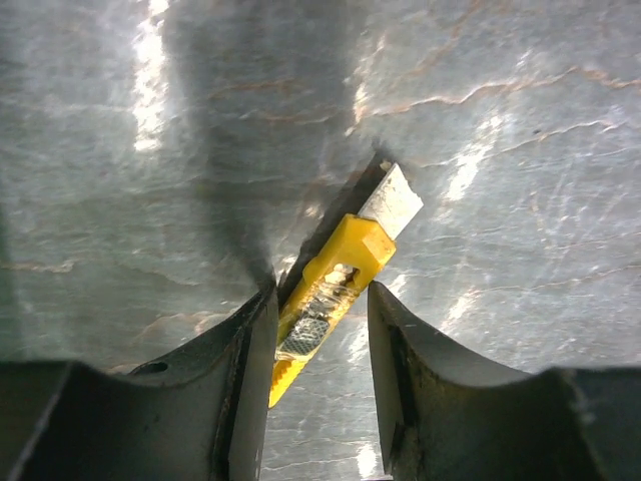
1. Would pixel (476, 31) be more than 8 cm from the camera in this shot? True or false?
true
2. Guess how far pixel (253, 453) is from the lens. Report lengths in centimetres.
approx. 9.6 cm
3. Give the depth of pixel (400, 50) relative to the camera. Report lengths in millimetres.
approx. 101 mm
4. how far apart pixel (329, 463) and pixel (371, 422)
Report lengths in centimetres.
approx. 5.6 cm
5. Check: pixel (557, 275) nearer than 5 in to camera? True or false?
false
